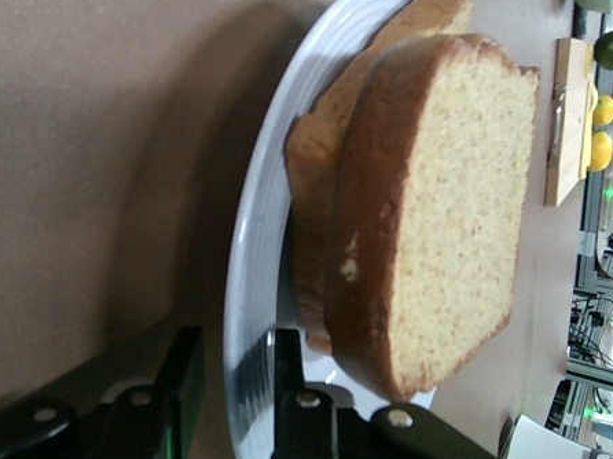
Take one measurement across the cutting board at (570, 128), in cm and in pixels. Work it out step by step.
Physical size: about 23.9 cm
Edges: (566, 197), (577, 39)
Size in pixels = sqrt((577 - 566)^2 + (197 - 39)^2) = 158 px
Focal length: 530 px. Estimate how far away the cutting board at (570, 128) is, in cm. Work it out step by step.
Depth = focal length * physical size / size in pixels = 530 * 23.9 / 158 = 80.2 cm
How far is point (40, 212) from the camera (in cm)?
12.6
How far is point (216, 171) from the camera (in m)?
0.176
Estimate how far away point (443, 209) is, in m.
0.147
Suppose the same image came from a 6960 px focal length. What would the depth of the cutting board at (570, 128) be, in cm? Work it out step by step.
Depth = focal length * physical size / size in pixels = 6960 * 23.9 / 158 = 1052.8 cm
